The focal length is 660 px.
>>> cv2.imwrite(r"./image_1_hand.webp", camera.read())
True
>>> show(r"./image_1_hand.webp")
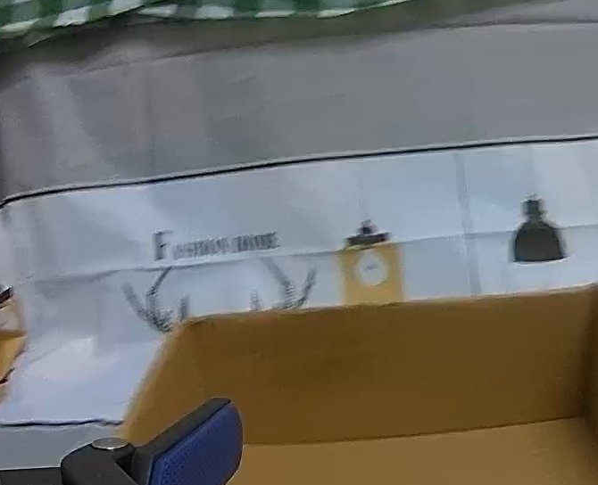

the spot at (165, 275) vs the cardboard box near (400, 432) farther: spot at (165, 275)
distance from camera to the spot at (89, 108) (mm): 666
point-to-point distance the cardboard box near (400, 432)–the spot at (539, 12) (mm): 444
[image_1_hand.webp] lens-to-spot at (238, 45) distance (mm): 649
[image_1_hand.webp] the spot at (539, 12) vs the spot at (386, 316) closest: spot at (386, 316)
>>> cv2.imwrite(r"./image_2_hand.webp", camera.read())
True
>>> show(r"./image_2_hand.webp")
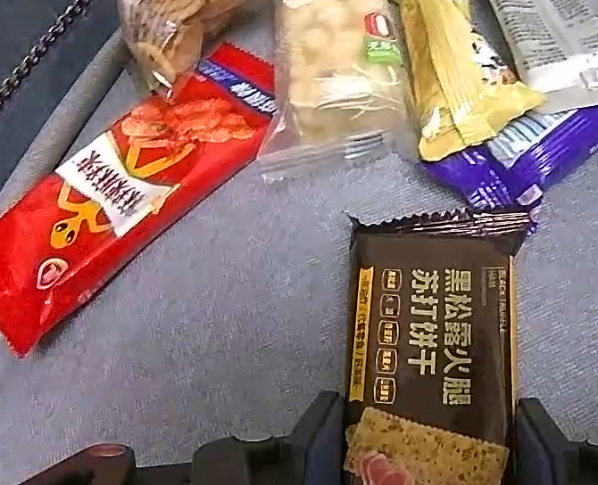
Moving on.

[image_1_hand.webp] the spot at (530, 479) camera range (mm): 371
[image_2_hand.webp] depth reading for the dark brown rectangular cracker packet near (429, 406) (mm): 142
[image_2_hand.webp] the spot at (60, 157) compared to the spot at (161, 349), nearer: spot at (161, 349)
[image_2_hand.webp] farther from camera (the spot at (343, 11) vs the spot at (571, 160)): spot at (343, 11)
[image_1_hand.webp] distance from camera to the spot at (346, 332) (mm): 416
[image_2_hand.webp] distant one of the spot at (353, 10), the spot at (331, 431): spot at (353, 10)
